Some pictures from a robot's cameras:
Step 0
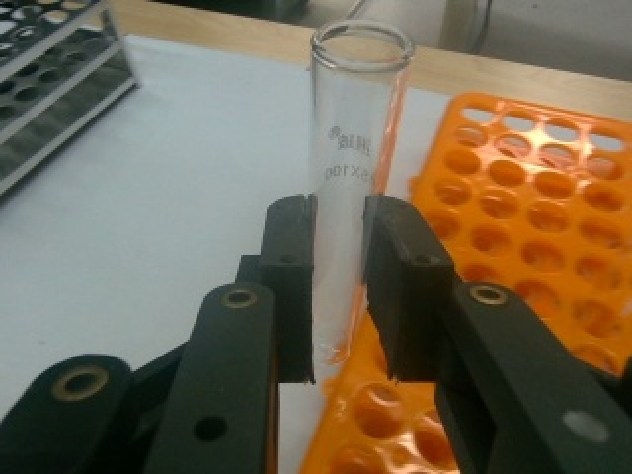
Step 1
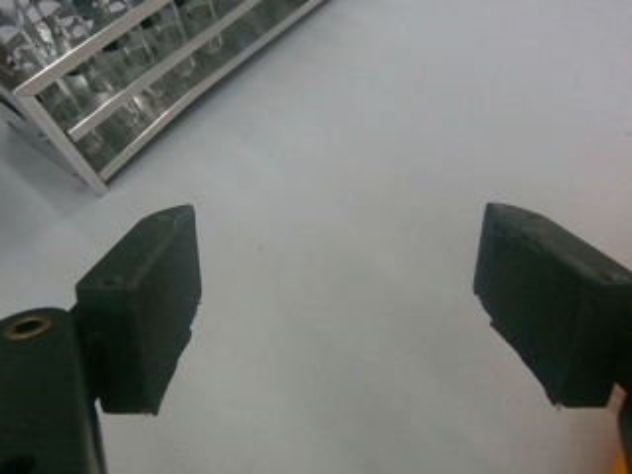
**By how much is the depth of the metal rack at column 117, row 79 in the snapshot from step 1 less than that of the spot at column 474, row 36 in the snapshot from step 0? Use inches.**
51.2 inches

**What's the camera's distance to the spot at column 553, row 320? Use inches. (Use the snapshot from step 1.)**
3.1 inches

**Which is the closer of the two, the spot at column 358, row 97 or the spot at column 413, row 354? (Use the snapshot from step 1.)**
the spot at column 413, row 354

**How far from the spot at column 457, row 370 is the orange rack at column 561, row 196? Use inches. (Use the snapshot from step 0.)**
6.7 inches

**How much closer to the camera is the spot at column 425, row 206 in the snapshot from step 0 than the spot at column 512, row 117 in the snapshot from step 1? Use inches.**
1.2 inches

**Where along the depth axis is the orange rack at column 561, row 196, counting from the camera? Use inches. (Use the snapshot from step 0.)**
8.2 inches

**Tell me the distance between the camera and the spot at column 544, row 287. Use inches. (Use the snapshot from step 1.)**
3.2 inches

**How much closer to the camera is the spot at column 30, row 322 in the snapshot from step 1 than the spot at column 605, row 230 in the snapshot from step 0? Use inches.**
5.1 inches

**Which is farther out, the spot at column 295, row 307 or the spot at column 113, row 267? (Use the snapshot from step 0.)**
the spot at column 113, row 267

